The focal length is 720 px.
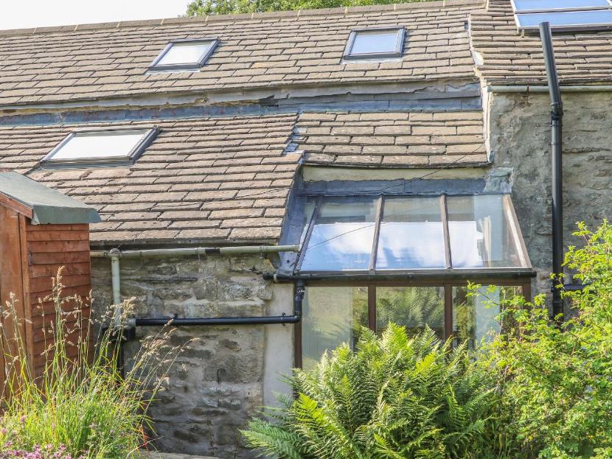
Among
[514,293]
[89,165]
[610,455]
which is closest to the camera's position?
[610,455]

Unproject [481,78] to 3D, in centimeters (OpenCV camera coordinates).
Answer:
(205, -176, 852)

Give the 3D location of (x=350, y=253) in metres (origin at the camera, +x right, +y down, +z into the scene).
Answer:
(0.43, 0.24, 6.98)

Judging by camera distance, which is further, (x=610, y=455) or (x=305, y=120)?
(x=305, y=120)

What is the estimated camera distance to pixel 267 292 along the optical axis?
22.3 ft

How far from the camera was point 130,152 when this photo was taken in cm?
872

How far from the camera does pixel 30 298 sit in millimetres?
6128

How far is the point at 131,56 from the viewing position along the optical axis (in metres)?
11.3

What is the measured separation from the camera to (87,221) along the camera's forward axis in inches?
269

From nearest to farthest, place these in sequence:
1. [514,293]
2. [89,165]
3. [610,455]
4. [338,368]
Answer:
[610,455] < [338,368] < [514,293] < [89,165]

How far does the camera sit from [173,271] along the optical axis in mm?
6991

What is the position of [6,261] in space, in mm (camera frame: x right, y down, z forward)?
(-2593, 281, 6157)

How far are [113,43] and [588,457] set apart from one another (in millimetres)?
10159

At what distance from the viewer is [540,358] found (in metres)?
4.67

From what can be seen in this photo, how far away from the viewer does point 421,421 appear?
5110 millimetres

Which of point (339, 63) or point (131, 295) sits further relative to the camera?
point (339, 63)

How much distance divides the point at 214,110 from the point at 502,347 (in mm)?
5739

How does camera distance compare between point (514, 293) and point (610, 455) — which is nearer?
point (610, 455)

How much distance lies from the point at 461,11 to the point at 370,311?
6.70m

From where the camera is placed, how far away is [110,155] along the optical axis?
8.72m

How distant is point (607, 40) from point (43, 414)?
768 cm

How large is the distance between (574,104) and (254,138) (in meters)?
3.62

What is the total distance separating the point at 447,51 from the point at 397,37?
101cm
